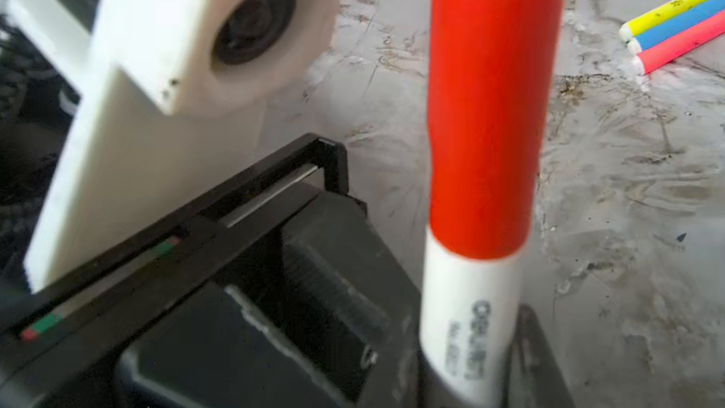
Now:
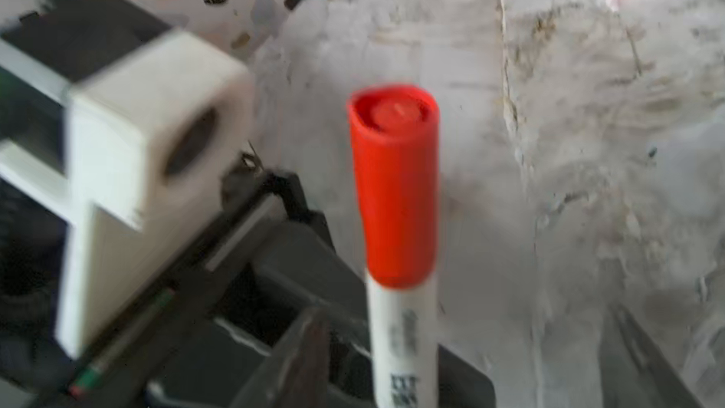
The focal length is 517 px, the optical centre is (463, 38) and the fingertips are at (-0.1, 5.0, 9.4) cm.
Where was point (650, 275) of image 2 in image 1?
[676, 360]
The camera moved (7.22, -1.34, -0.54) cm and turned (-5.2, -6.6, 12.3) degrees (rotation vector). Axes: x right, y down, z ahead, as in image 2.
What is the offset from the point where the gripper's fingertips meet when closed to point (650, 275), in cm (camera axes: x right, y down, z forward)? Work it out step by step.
In image 1: (676, 360)
Lens distortion: small
Without the rotation = (676, 360) rotated by (5.2, 6.6, -12.3) degrees = (798, 257)
Parallax in x = 798 - 650 = 148 px
Pixels from centre = 798 - 463 = 335 px
Depth = (focal length * move right - pixels from centre * move ahead) / parallax = (517 * 7.22 - 335 * (-0.54)) / 148 = (3732.74 - (-180.9)) / 148 = 3913.64 / 148 = 26.4 cm
Right of the camera ≈ 9.6 cm
Down from the camera ≈ 11.4 cm
From the fingertips = (right, down, depth) - fingertips = (9.6, 11.4, 26.4) - (-0.1, 5.0, 9.4) = (9.7, 6.4, 17.0) cm
If I closed now, would that point be between the fingertips? no
